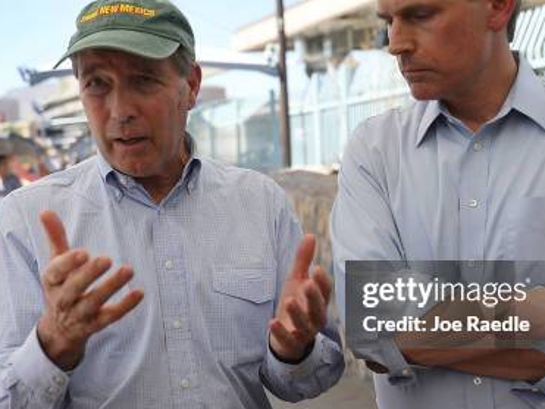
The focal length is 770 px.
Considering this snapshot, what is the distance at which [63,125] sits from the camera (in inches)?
975

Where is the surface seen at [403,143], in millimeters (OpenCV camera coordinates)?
(274, -128, 1624)

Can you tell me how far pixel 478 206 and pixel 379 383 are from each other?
0.44 m

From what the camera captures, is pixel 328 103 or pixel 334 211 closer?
pixel 334 211

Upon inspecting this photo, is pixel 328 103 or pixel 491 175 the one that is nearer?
pixel 491 175

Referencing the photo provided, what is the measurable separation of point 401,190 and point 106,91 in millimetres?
644

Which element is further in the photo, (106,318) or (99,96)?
(99,96)

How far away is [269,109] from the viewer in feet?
46.5

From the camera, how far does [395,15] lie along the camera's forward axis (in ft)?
5.02

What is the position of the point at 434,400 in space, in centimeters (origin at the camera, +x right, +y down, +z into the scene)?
(32, 38, 152)

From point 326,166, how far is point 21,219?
356 inches

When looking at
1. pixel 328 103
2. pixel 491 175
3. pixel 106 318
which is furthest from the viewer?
pixel 328 103

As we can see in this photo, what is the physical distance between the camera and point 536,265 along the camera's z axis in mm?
1432

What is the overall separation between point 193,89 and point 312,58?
34.5 meters

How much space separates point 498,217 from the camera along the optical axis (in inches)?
58.0

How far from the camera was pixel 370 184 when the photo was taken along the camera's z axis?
1.63m

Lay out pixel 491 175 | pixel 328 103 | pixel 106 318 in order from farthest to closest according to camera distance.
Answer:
pixel 328 103, pixel 491 175, pixel 106 318

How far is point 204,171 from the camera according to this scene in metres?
1.80

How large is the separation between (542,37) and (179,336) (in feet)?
17.1

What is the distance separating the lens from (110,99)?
160 cm

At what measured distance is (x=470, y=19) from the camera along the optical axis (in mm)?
1531

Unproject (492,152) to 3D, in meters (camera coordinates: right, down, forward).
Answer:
(0.44, -0.10, 1.55)

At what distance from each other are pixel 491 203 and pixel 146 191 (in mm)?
719
